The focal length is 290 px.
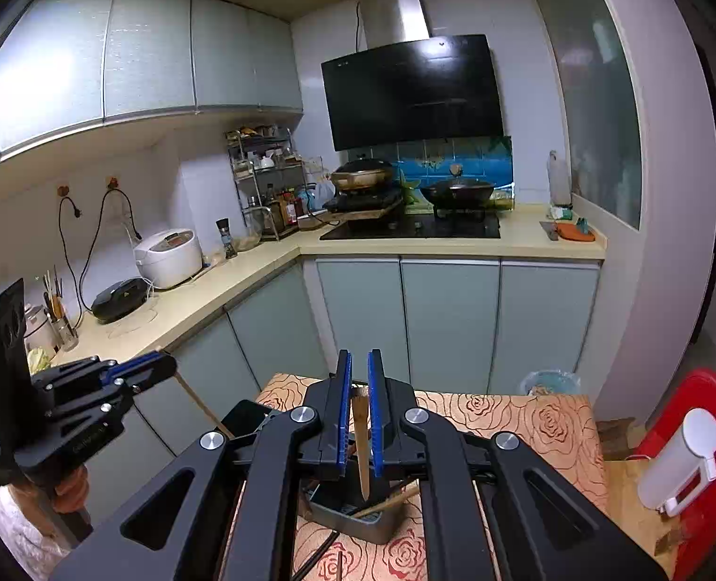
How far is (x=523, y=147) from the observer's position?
111.2 centimetres

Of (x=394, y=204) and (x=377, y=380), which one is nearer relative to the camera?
(x=377, y=380)

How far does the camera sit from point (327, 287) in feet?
4.12

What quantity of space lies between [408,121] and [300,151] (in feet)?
2.35

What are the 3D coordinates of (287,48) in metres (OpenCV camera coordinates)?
(-0.423, -1.440, 1.232)

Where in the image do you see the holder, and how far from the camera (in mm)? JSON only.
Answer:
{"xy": [362, 522], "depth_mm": 217}

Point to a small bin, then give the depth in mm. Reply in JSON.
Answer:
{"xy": [551, 383], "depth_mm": 932}

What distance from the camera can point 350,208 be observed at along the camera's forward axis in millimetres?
1205

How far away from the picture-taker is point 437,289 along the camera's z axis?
1.04 meters

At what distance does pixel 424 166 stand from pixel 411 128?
0.755 ft

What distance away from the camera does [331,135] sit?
1.49 metres

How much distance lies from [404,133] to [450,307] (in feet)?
2.75

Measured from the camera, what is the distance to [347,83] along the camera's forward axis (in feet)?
3.90

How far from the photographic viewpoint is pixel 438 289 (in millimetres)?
1042

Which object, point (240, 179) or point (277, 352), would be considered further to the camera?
point (240, 179)

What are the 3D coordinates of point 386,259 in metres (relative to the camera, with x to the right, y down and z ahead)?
(0.105, -0.117, 1.076)

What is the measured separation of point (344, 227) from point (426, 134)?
0.60m

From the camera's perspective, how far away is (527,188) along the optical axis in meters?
1.20
